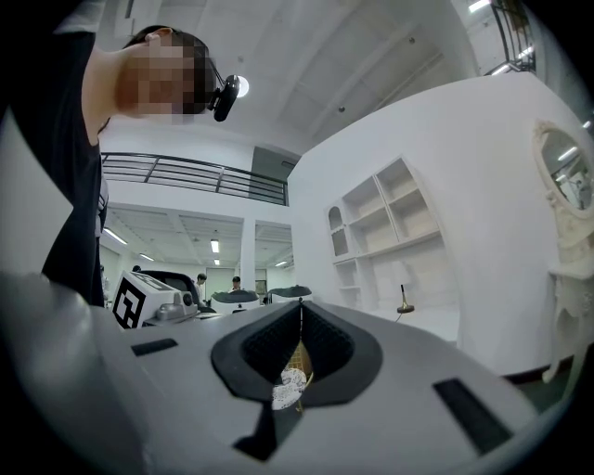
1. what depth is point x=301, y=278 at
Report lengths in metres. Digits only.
2.38
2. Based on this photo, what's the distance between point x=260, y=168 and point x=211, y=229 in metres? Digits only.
2.49
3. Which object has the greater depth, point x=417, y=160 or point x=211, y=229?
point x=211, y=229
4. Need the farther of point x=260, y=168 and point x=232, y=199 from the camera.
point x=260, y=168
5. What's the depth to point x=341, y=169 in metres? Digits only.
1.77
